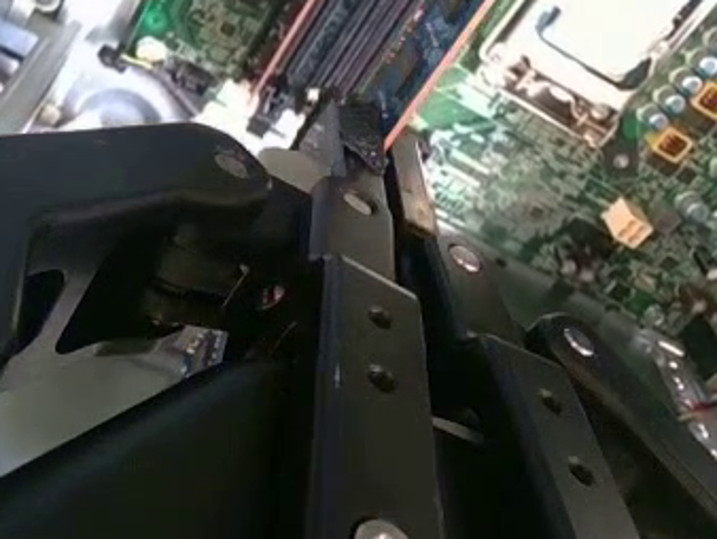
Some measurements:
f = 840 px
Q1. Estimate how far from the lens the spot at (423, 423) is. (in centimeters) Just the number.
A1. 8.1

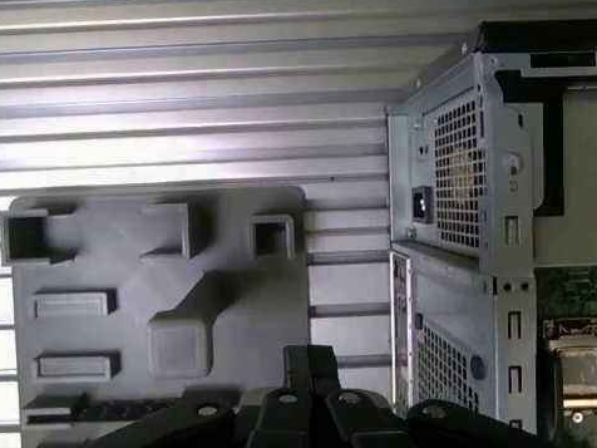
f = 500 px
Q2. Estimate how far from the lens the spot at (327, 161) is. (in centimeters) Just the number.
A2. 36.8

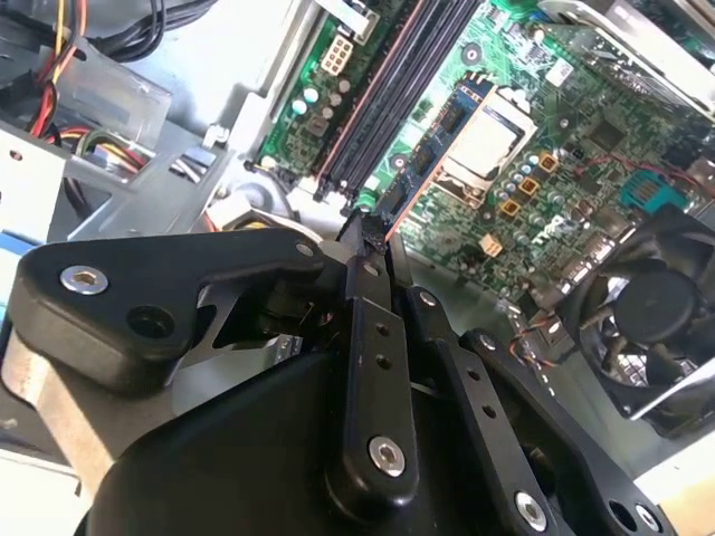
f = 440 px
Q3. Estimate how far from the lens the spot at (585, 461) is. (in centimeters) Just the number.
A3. 8.3

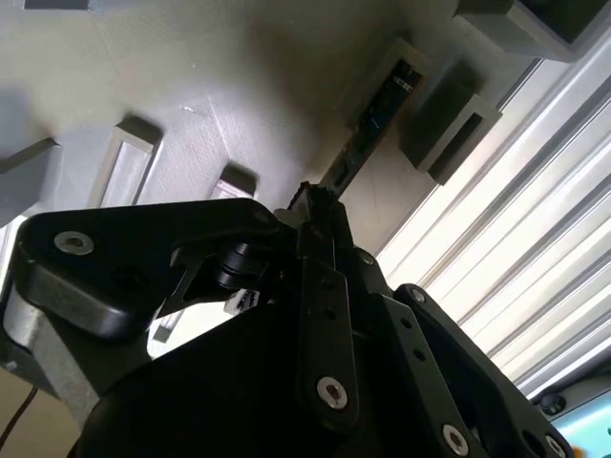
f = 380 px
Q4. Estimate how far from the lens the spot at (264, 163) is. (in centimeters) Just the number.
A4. 17.4

